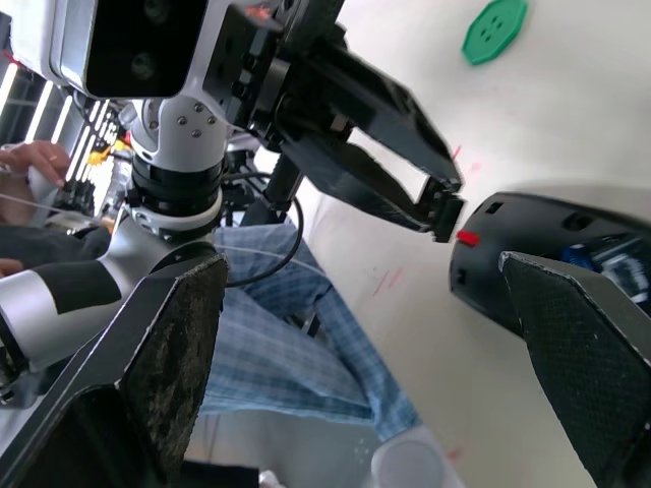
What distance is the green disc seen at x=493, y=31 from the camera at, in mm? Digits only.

260

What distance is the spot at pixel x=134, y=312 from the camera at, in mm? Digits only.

66

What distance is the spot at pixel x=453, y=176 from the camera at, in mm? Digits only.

117

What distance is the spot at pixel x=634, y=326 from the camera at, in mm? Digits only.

63

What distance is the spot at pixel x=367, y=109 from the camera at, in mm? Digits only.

126

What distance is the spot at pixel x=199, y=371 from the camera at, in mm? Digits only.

80

